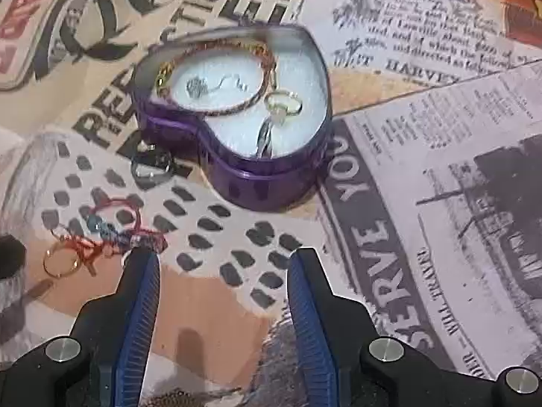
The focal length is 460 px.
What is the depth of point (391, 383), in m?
0.07
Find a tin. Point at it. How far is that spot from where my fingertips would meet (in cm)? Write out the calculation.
Where the fingertips would meet: pixel (220, 277), depth: about 12.9 cm
Tin: pixel (262, 170), depth: about 19.1 cm
Ahead = object depth - fingertip depth = 19.1 - 12.9 = 6.2 cm
Right of the fingertips: about 1.8 cm
Down from the fingertips: about -2.8 cm
Straight-line distance = sqrt(ahead^2 + right^2 + down^2) = sqrt(6.2^2 + 1.8^2 + (-2.8)^2) = 7.0 cm
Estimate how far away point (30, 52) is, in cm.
32.3
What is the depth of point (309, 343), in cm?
9.0
